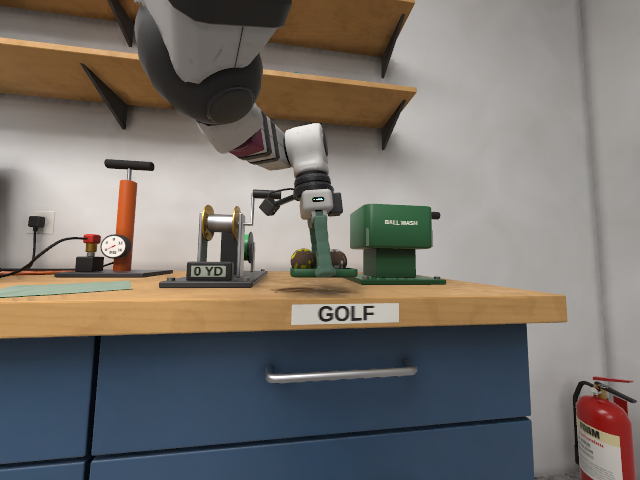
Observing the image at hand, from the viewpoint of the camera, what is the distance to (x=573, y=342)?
1114 millimetres

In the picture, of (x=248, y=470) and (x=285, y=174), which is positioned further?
(x=285, y=174)

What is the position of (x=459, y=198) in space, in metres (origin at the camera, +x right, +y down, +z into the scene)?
(0.646, -0.192, 1.085)

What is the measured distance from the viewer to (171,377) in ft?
1.11

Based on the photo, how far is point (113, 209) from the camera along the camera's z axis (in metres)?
0.88

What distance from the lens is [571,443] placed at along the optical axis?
107.4 centimetres

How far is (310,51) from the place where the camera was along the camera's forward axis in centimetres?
103.6

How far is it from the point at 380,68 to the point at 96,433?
142.2cm

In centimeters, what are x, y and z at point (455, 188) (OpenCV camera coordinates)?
(62.8, -23.9, 108.6)

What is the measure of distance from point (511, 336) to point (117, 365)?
2.082ft

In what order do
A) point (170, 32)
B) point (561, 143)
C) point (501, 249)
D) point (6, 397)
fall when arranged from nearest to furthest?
point (170, 32)
point (6, 397)
point (501, 249)
point (561, 143)

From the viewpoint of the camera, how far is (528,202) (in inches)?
44.70

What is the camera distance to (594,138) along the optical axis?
1196mm

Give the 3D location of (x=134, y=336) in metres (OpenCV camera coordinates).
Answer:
(-0.266, 0.139, 0.337)

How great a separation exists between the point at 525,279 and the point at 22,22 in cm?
232.8

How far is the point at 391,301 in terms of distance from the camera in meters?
0.35

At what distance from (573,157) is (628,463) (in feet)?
4.27

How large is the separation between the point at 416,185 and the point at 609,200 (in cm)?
96.9

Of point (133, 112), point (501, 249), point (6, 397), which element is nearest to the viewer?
point (6, 397)

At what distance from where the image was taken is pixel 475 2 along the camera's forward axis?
46.34 inches

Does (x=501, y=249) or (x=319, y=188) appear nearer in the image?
(x=319, y=188)

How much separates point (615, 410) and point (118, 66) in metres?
2.15

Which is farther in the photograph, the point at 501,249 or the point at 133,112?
the point at 501,249
